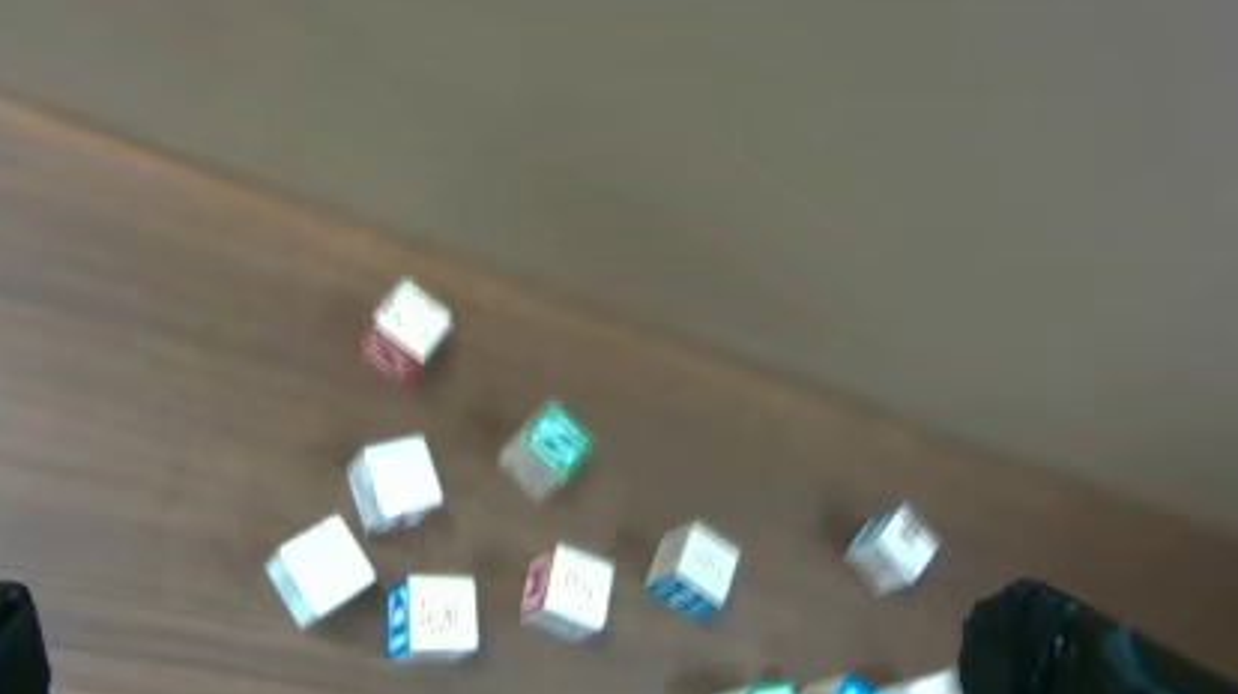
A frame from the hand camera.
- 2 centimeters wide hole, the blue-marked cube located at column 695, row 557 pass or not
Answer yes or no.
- No.
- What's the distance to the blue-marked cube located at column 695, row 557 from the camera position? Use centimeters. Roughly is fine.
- It's about 47 centimeters away.
